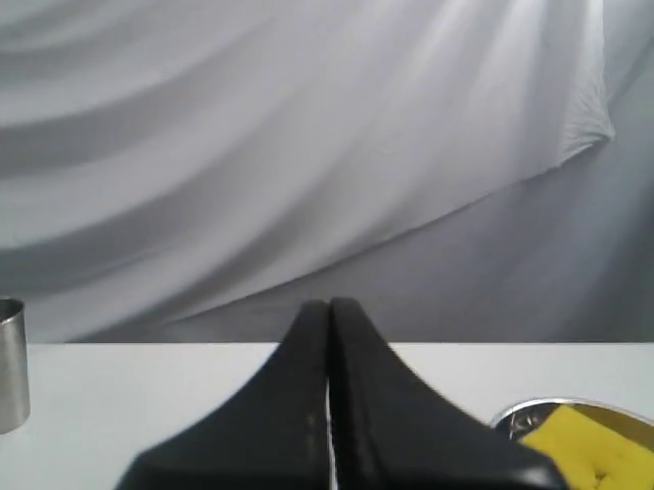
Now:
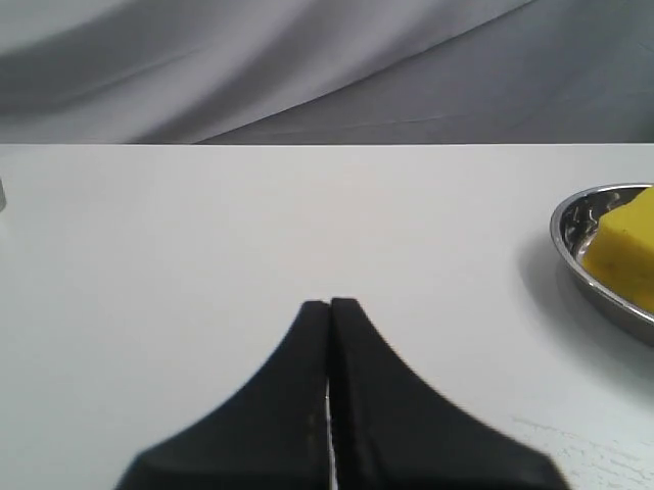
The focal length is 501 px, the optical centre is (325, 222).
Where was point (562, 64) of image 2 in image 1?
[505, 251]
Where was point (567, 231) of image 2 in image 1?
hidden
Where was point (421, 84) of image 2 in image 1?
[388, 266]
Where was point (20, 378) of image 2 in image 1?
out of view
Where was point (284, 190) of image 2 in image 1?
hidden
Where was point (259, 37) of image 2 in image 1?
[248, 229]
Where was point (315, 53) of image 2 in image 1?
[296, 242]
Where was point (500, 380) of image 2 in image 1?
out of view
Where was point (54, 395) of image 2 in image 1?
out of view
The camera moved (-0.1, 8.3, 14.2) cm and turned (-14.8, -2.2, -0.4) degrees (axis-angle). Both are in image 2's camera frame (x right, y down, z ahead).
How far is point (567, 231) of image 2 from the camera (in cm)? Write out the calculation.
Match in image 1: hidden, so can't triangulate
Depth by eye ≈ 41.4 cm
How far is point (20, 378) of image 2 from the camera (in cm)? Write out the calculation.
Match in image 1: out of view, so can't triangulate
Depth by eye ≈ 33.9 cm
